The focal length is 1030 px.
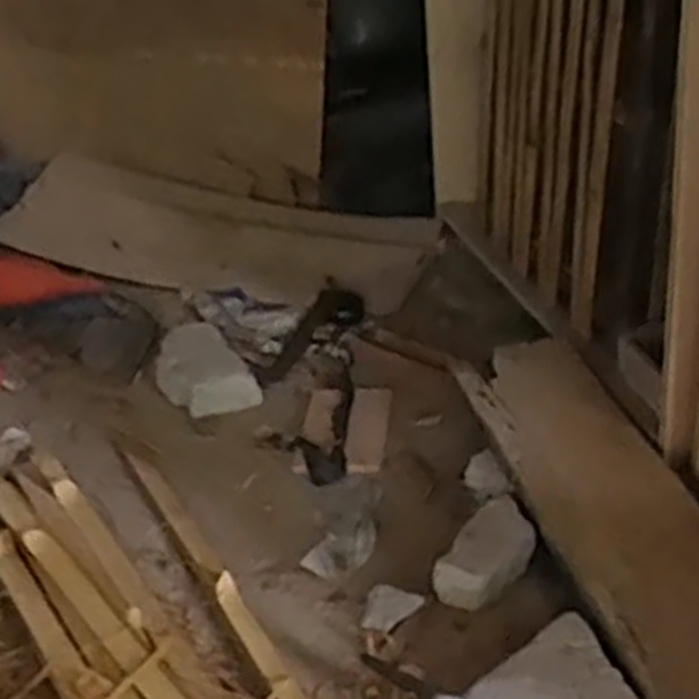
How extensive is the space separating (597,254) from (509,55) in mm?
414

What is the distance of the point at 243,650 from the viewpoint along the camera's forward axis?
1.16m

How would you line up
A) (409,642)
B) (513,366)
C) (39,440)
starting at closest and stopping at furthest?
1. (409,642)
2. (513,366)
3. (39,440)

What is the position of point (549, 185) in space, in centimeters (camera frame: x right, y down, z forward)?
(27.9, -22.9, 143.3)

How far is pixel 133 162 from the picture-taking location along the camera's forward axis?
88.60 inches

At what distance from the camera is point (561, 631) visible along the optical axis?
1059 millimetres

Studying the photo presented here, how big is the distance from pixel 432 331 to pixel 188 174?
2.458 feet

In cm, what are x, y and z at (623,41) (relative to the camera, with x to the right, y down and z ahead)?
(30.0, -33.6, 112.4)

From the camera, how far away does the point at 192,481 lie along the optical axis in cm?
143.9

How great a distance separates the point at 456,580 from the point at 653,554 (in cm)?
22.1

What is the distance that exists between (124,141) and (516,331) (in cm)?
99.9

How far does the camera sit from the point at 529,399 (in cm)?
134.5

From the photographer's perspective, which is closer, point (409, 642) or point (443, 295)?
point (409, 642)

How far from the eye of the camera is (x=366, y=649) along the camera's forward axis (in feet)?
3.77

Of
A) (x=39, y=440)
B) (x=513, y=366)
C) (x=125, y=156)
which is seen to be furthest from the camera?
(x=125, y=156)

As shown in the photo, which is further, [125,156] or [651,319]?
[125,156]

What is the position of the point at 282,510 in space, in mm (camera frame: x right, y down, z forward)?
(-87, 211, 1352)

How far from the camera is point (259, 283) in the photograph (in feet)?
6.58

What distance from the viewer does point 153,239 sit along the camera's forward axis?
2114 millimetres

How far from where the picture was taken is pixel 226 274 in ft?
6.59

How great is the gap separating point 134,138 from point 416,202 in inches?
24.40

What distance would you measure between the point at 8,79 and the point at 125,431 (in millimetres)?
1000
